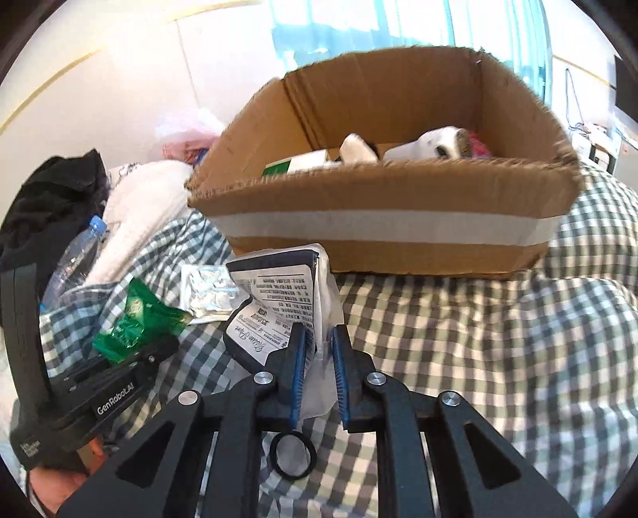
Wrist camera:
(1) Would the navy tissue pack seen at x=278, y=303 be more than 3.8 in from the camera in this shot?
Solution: yes
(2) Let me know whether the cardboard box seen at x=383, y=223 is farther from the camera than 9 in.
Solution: no
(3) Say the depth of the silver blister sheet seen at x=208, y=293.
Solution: around 9.1 in
